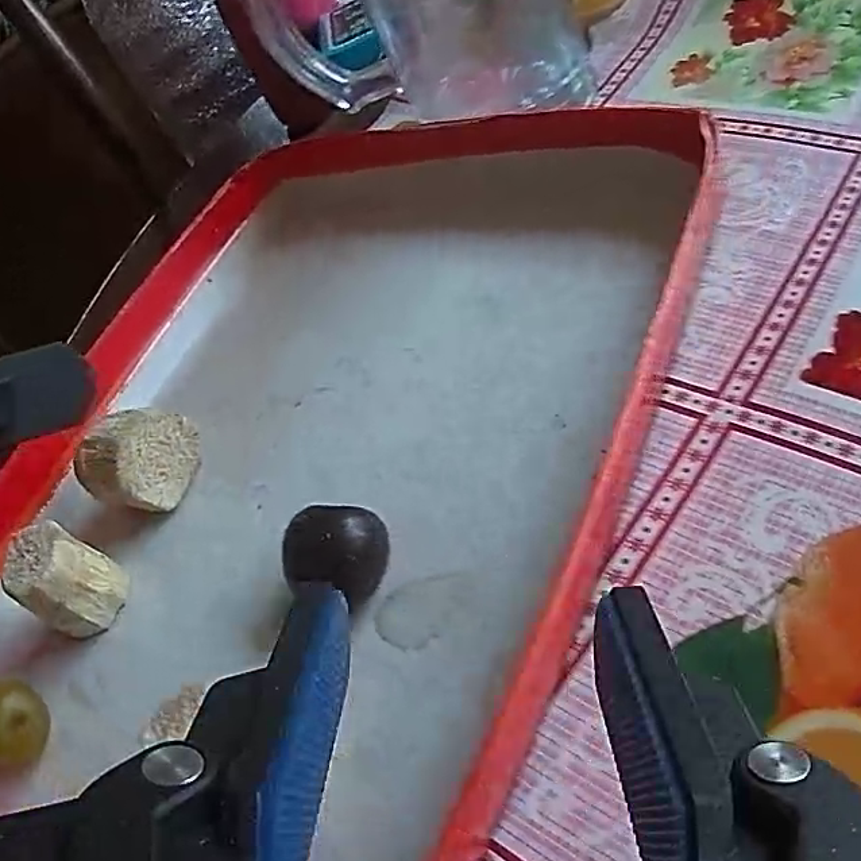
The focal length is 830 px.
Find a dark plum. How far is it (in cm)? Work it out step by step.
Pixel: (336, 545)
Opposite edges: (283, 537), (386, 570)
Size in the image = √((386 - 283)² + (570 - 537)²) = 108 px
Physical size ≈ 2.7 cm
Distance from the camera = focal length × physical size / size in the image = 830 × 2.7 / 108 = 20.8 cm
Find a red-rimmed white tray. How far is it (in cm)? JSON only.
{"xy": [657, 327], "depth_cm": 19.2}
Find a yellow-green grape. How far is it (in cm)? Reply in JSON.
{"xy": [10, 721], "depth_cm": 19.7}
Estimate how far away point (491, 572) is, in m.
0.20
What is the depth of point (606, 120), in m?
0.27
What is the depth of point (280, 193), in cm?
34.9
